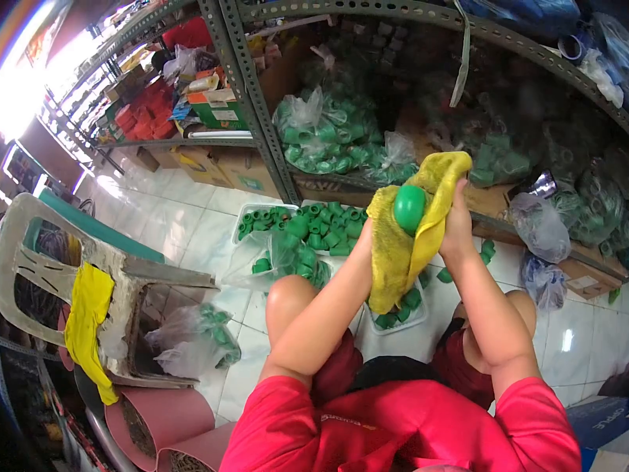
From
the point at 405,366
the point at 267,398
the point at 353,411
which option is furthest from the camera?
the point at 405,366

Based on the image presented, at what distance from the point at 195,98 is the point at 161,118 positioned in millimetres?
298

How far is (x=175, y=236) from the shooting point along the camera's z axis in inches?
43.94

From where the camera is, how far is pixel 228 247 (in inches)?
38.39

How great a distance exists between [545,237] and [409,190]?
1.581 feet

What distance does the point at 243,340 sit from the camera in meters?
0.831

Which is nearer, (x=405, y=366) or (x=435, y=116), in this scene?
(x=405, y=366)

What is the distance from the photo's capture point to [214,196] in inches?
44.80

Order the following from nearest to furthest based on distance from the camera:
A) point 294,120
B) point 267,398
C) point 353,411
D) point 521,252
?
point 267,398 → point 353,411 → point 294,120 → point 521,252

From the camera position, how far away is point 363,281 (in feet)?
1.106

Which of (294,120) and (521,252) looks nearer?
(294,120)

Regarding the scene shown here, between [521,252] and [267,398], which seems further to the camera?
[521,252]

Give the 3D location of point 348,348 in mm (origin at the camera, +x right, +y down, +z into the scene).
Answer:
(61, 213, 421)

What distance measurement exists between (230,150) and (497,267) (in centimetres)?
116.6

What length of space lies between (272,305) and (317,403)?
18.5 centimetres

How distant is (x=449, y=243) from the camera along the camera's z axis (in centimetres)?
32.9

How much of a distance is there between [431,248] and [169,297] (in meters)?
1.116

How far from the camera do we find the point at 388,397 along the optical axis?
0.278 m

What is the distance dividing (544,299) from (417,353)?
0.506 meters

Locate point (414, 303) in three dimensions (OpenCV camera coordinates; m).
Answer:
(0.313, 0.212, 0.695)

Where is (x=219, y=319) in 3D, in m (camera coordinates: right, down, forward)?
(-0.369, 0.312, 0.837)

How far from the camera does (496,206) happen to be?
0.575m

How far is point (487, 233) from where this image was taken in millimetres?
794
